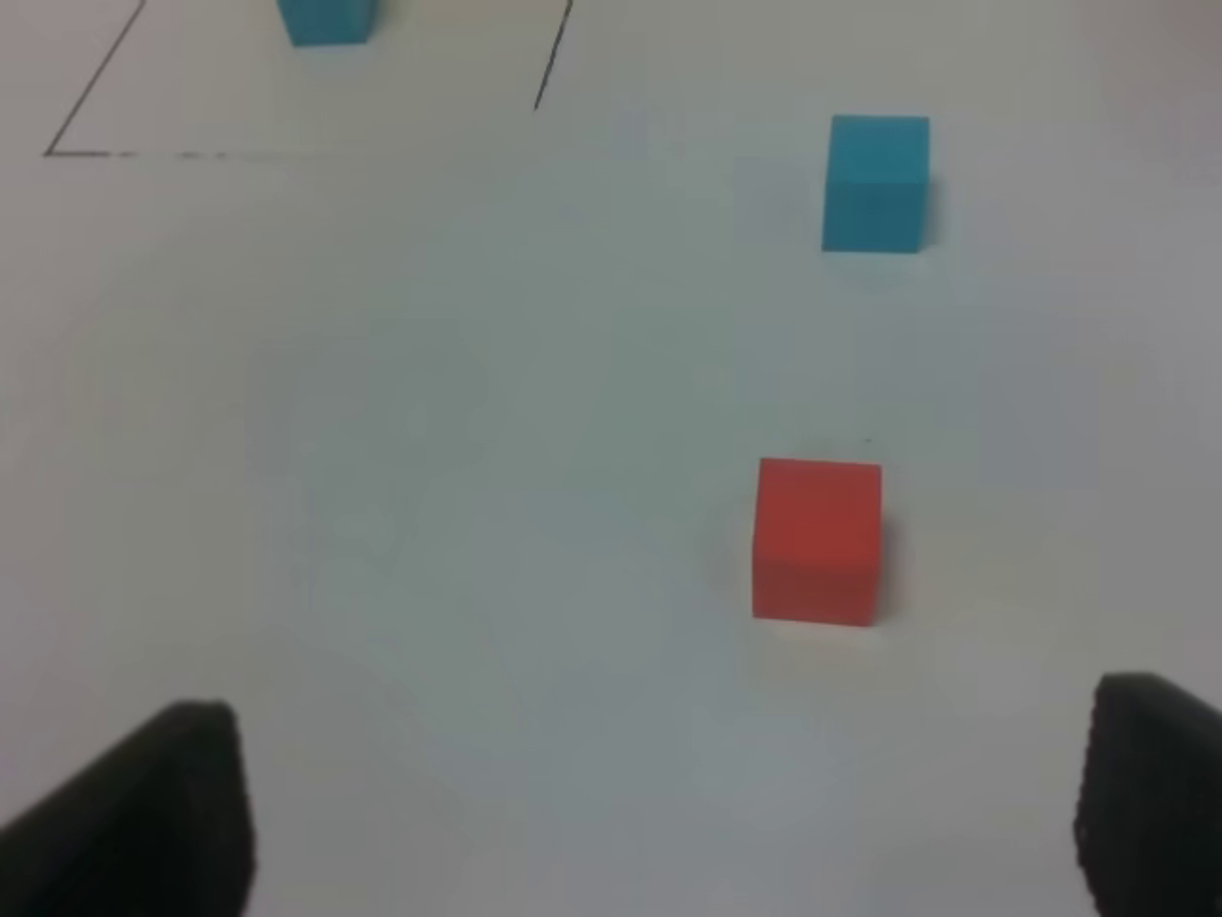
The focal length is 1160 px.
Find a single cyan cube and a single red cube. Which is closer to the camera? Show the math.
Single cyan cube: at (877, 184), depth ≈ 47.0 cm
Single red cube: at (816, 543), depth ≈ 37.1 cm
Depths: 37.1 < 47.0
Closer to the camera: single red cube
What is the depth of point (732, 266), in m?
0.51
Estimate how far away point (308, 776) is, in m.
0.38
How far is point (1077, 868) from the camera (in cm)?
34.2
